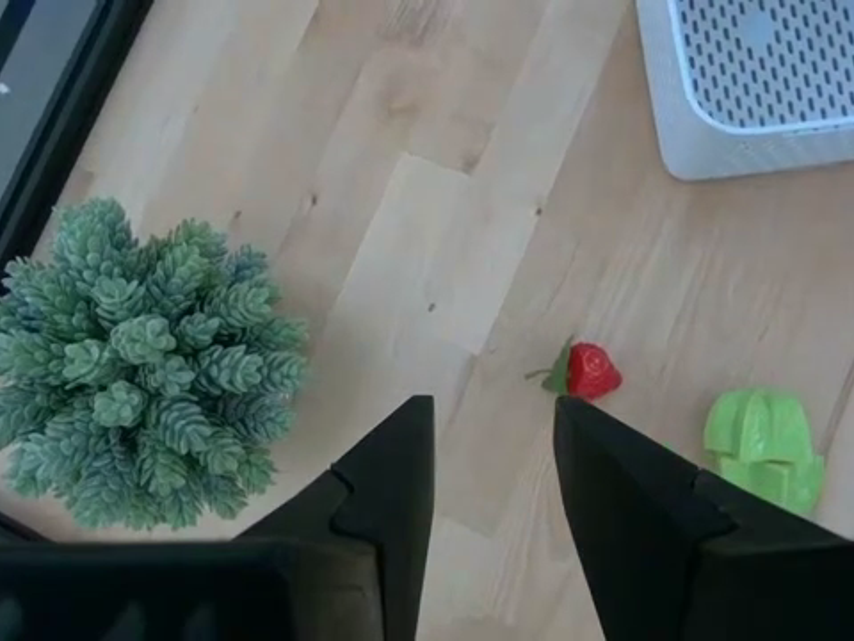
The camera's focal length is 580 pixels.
Input: Straight-line distance, gripper fingertips to the strawberry at x=586, y=376 in cm? Round it. Return JSON.
Output: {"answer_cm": 20}
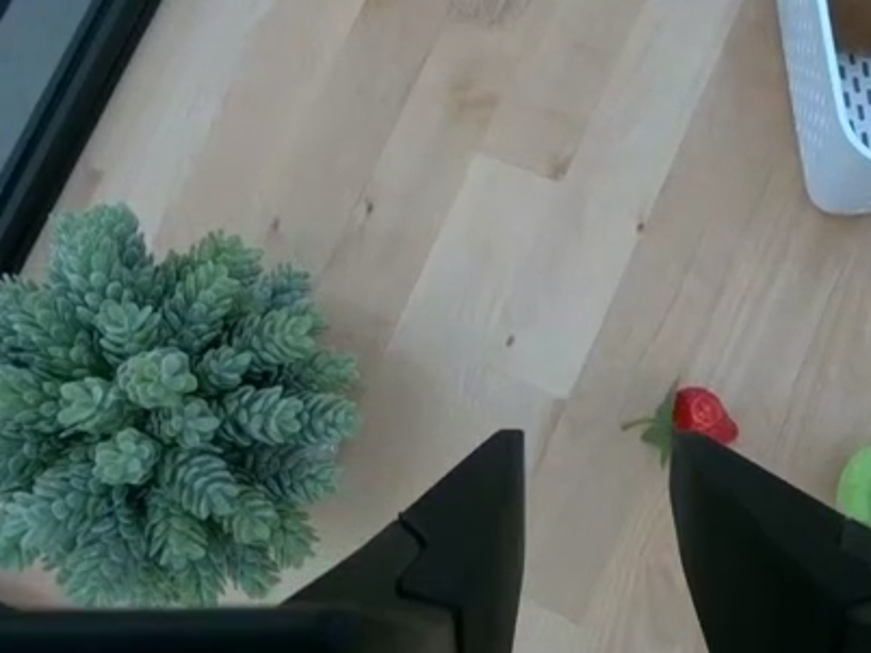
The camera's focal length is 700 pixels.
Input: Straight-line distance, gripper fingertips to the spiky plant in cm? Round it. Return JSON.
Output: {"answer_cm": 17}
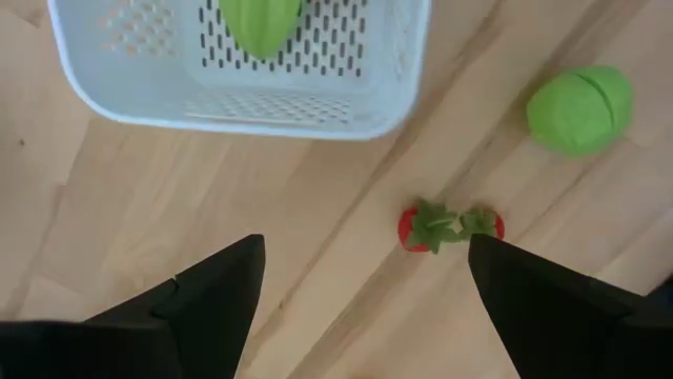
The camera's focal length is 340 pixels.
Input: Straight-line distance, gripper fingertips to the red strawberry at x=405, y=225 in cm? Round it. Return JSON.
Output: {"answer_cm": 13}
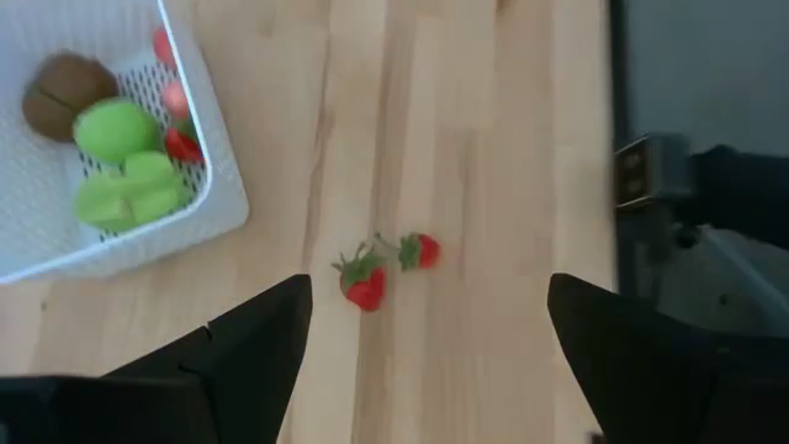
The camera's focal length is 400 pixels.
Input: Straight-line distance, gripper fingertips to the green ball at x=116, y=130 in cm? Round it. Return JSON.
Output: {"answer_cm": 28}
